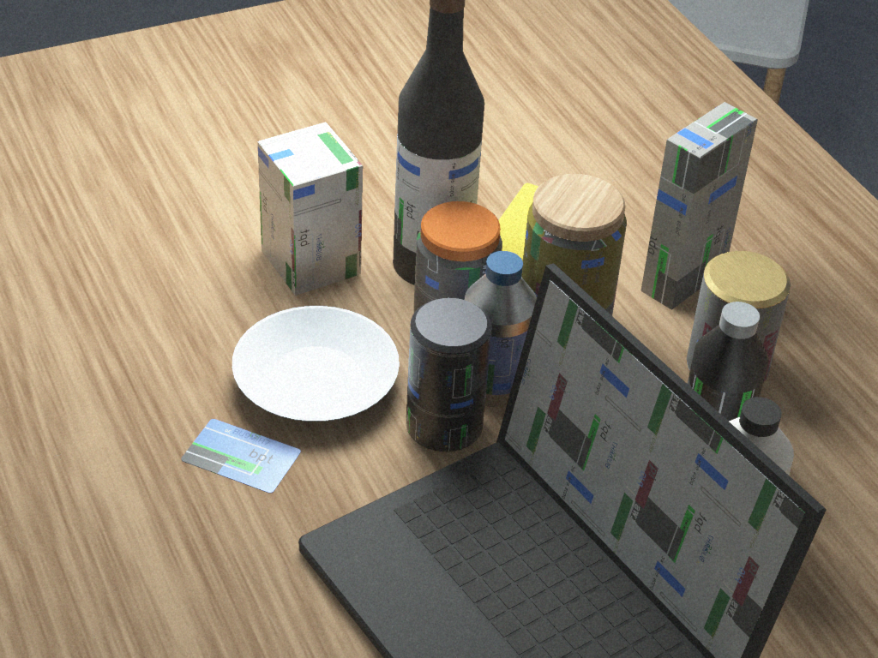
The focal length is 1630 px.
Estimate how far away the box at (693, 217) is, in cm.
151.8
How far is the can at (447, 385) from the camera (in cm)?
140.6
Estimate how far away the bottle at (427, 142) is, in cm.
143.8
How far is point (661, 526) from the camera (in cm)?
122.6
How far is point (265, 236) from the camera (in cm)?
154.0
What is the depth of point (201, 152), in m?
1.673
